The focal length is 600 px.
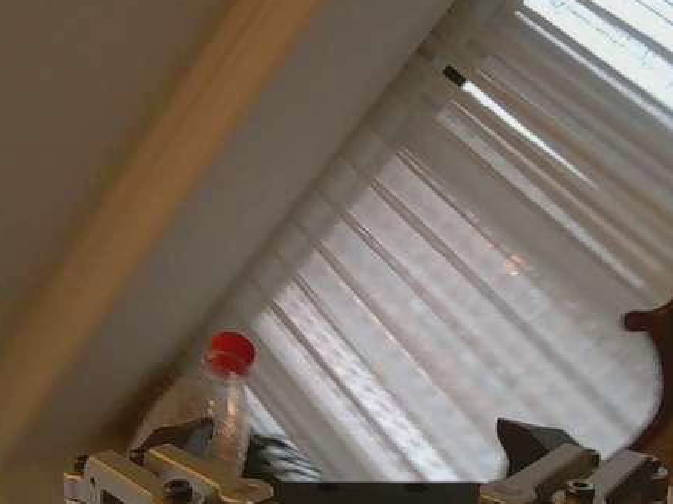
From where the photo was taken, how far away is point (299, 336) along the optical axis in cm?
277.5

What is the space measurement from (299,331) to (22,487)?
1.371m

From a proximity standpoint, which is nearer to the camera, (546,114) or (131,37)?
(131,37)

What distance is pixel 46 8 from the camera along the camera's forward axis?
150.5 centimetres

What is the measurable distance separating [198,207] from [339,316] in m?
0.876

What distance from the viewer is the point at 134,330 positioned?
2.401 m

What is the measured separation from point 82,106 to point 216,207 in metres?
0.593

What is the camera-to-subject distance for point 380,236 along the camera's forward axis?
2.629 meters

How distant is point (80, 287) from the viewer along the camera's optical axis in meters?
2.197

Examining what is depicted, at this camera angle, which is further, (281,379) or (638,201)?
(281,379)

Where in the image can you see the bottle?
[200, 406]

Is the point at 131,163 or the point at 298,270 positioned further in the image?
the point at 298,270

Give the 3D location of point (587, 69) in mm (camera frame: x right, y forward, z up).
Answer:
(949, 2319, 687)

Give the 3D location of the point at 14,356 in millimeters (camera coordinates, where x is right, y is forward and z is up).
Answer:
(-1267, 2309, -411)

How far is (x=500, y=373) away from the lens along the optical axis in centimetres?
234.8

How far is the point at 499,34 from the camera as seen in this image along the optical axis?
2483 mm

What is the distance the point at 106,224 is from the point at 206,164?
1.500 ft

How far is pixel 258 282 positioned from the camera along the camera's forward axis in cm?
289.6
